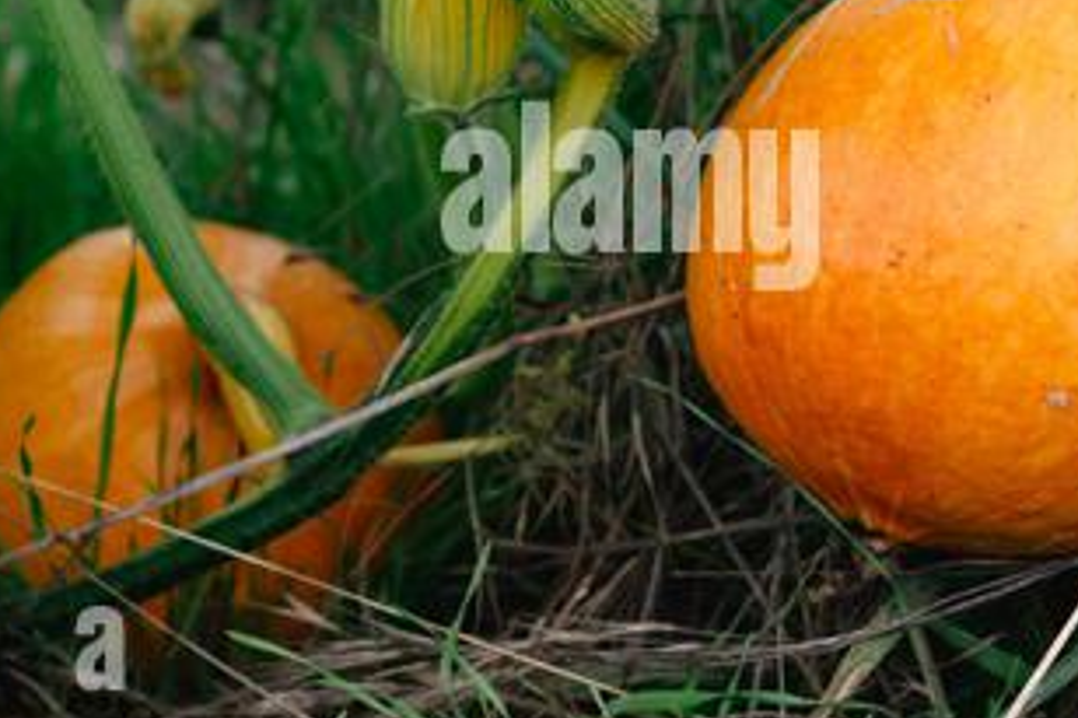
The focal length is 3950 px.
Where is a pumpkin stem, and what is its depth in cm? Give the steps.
Position in the image: (243, 397)
Opposite edges: (246, 450), (264, 302)
Size in the image = sqrt((264 - 246)^2 + (450 - 302)^2) = 149 px
Actual size: about 5.0 cm
Distance from the camera = focal length * actual size / size in the image = 3950 * 5.0 / 149 = 132.6 cm
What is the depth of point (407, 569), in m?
1.40
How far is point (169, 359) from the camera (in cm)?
139.0
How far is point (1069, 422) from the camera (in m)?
1.21
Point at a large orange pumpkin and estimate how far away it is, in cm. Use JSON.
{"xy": [1009, 232], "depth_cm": 119.5}
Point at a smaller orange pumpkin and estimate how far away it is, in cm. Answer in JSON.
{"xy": [159, 411], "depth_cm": 137.1}
